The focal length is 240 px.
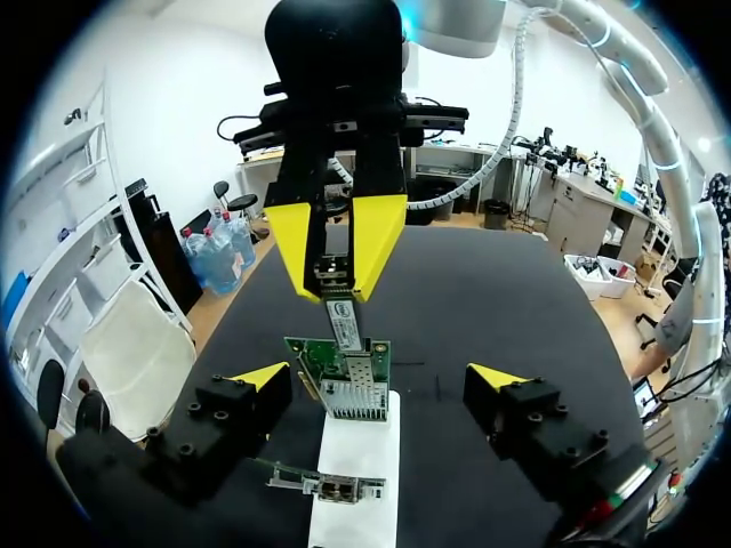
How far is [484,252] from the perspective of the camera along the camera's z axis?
0.47m

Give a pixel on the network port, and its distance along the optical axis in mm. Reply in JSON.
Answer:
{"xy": [360, 368], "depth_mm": 148}

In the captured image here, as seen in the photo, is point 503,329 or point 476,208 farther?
point 476,208

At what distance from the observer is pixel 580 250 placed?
4.586 feet

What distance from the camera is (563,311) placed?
0.33 m

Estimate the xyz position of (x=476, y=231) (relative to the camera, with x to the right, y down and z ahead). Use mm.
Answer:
(248, -119, 553)

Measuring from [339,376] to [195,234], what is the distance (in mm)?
1908

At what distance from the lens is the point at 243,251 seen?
1671 mm

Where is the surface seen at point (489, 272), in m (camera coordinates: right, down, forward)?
(0.214, -0.013, 0.423)

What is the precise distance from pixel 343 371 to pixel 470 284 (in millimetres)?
311

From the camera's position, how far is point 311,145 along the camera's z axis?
106mm

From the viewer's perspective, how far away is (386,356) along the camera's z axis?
0.14m

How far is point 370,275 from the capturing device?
0.279 feet

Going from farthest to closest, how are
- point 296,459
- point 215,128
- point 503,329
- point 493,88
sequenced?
point 493,88
point 215,128
point 503,329
point 296,459

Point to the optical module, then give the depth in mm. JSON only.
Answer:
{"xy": [342, 320], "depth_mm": 106}

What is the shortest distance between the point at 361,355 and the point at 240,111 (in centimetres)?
301.1

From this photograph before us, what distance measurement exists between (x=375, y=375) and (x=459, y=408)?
0.15 meters

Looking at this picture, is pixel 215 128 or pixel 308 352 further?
pixel 215 128

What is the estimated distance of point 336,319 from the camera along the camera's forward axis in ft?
0.35
